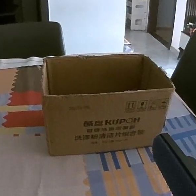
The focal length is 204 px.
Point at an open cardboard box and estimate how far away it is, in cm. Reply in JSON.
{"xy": [104, 107], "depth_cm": 32.9}
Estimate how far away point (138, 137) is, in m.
0.375
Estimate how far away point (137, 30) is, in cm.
367.7
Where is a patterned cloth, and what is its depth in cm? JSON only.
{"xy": [12, 186], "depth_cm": 32.5}
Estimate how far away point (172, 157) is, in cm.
8.3
